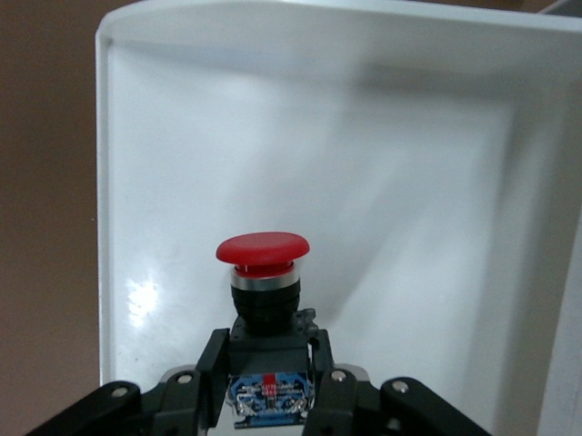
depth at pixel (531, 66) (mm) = 213
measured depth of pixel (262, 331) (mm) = 145
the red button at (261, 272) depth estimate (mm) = 144
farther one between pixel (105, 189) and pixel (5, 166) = pixel (5, 166)
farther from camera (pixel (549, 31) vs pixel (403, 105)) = pixel (403, 105)
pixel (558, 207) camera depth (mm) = 236
